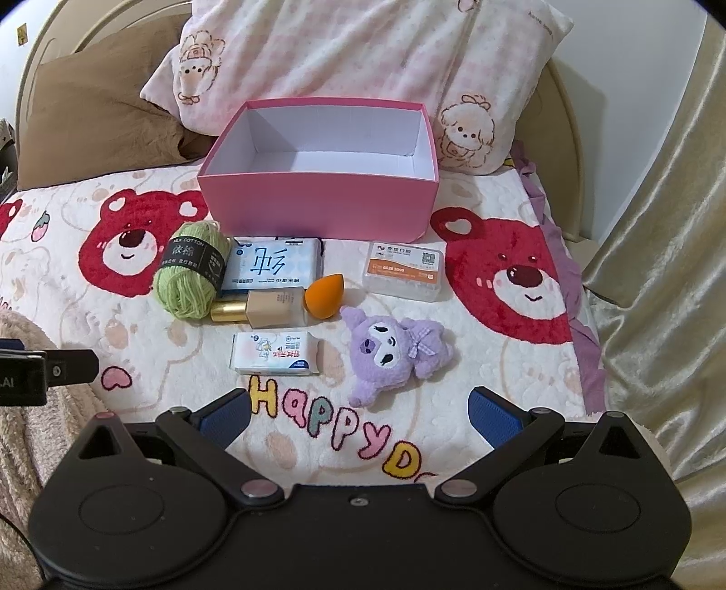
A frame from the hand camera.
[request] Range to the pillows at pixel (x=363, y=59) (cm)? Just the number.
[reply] 41.1
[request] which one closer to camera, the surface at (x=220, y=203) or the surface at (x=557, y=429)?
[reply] surface at (x=557, y=429)
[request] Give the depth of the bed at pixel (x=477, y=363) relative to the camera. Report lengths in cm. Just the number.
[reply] 34.2
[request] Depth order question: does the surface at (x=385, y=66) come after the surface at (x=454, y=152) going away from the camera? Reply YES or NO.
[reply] NO.
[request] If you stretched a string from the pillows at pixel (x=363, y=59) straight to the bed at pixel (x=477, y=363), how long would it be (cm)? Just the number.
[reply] 46.5
